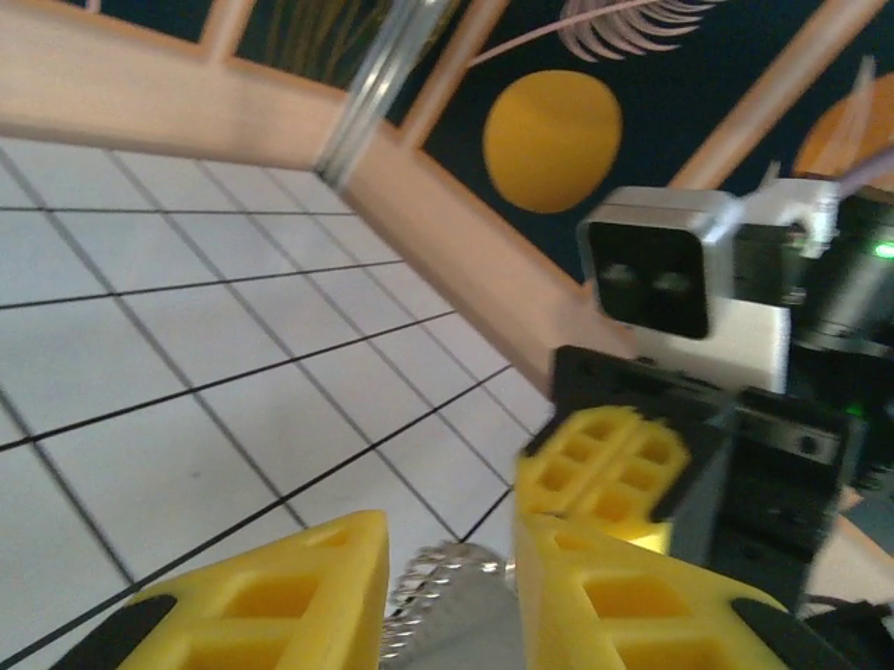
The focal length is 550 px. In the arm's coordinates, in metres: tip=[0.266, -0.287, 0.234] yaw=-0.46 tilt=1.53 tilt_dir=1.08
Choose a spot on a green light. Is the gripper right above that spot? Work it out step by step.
Green light: at (886, 250)
Where the gripper would land: below the picture
Gap right in the picture ~ 0.133 m
Gap up in the picture ~ 0.126 m
Picture right, in the arm's axes = (cos(yaw), sin(yaw)) = (cos(-0.46), sin(-0.46)) = (0.896, -0.444)
Picture up, in the arm's axes = (-sin(yaw), cos(yaw)) = (0.444, 0.896)
Move = gap right * picture right + gap up * picture up = 0.133 * (0.896, -0.444) + 0.126 * (0.444, 0.896) = (0.175, 0.054) m
New position = tip + move = (0.266, -0.287) + (0.175, 0.054) = (0.441, -0.233) m
Distance to move = sqrt(0.175**2 + 0.054**2) = 0.183 m
Lined up (within 0.02 m)? 0.183 >= 0.02, so no
